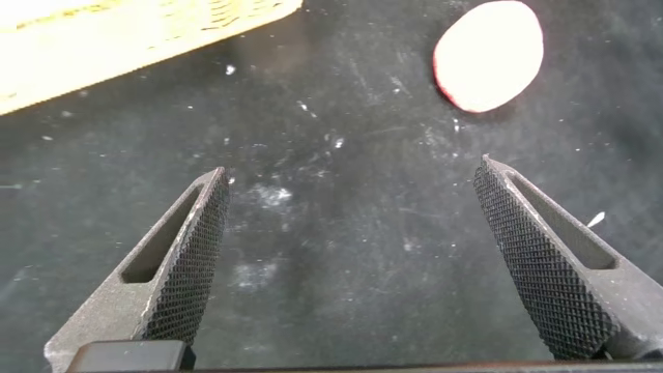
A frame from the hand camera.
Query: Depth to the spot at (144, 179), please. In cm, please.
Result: Its depth is about 20.3 cm.
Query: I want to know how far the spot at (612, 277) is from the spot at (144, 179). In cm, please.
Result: That's roughly 21.8 cm.
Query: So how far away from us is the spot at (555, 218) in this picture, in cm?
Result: Close to 8.9 cm.
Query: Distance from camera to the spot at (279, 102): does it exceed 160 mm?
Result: Yep.
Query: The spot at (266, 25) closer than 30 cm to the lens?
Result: Yep.
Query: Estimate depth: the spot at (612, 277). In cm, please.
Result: That's 7.2 cm.
